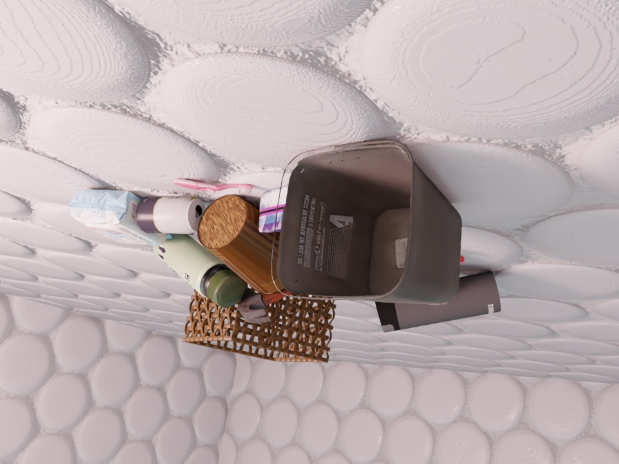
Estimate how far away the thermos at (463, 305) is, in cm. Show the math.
Edges: (377, 314), (498, 290)
Physical size across the view ≈ 24.8 cm
Size in the image = √((498 − 377)² + (314 − 290)²) = 123 px
Focal length ≈ 590 px
Distance from the camera = focal length × physical size ÷ size in the image = 590 × 24.8 ÷ 123 = 119.0 cm
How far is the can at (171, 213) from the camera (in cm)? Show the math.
Edges: (135, 213), (201, 216)
Physical size across the view ≈ 11.5 cm
Size in the image = √((201 − 135)² + (216 − 213)²) = 66 px
Distance from the camera = focal length × physical size ÷ size in the image = 590 × 11.5 ÷ 66 = 102.8 cm
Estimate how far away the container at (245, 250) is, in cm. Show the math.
Edges: (200, 217), (283, 288)
Physical size across the view ≈ 19.1 cm
Size in the image = √((283 − 200)² + (288 − 217)²) = 109 px
Distance from the camera = focal length × physical size ÷ size in the image = 590 × 19.1 ÷ 109 = 103.4 cm
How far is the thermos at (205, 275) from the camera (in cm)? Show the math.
Edges: (165, 239), (238, 302)
Physical size across the view ≈ 18.7 cm
Size in the image = √((238 − 165)² + (302 − 239)²) = 96 px
Distance from the camera = focal length × physical size ÷ size in the image = 590 × 18.7 ÷ 96 = 114.9 cm
